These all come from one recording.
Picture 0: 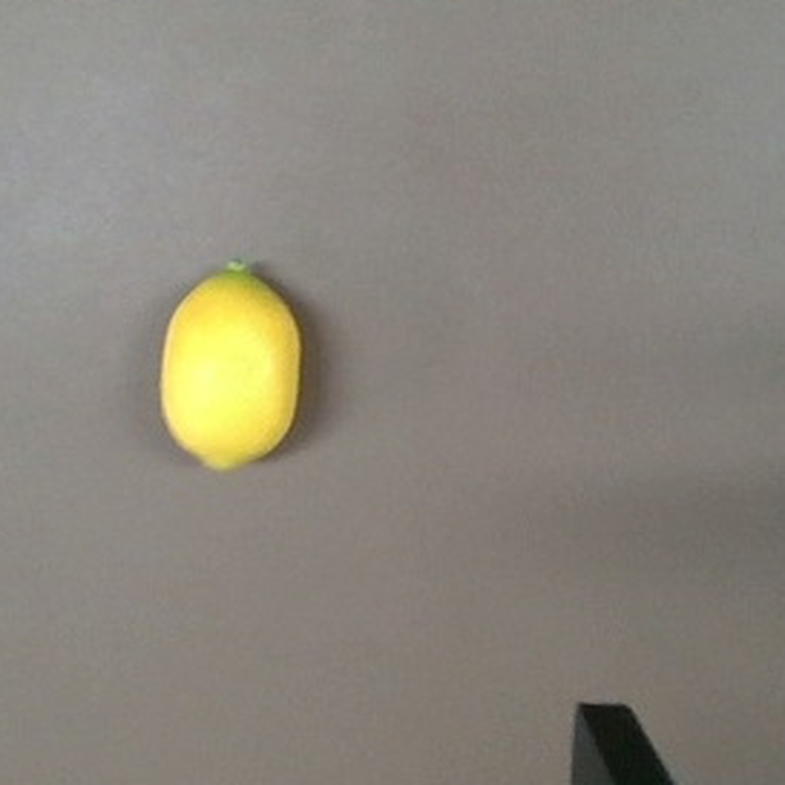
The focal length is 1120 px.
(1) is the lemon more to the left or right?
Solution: Left.
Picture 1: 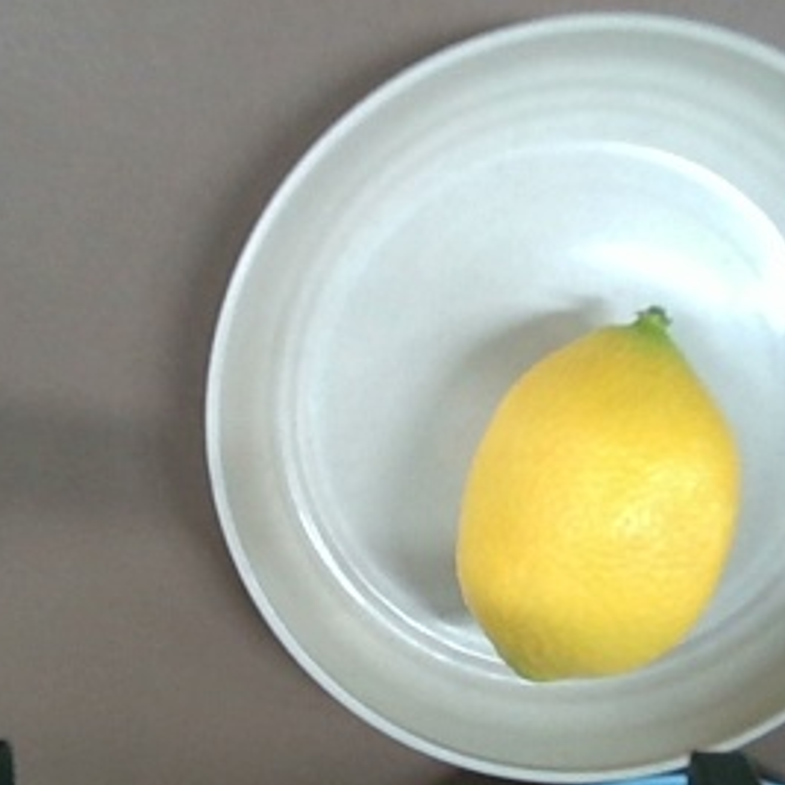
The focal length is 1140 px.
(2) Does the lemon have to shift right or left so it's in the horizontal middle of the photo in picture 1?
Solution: Left.
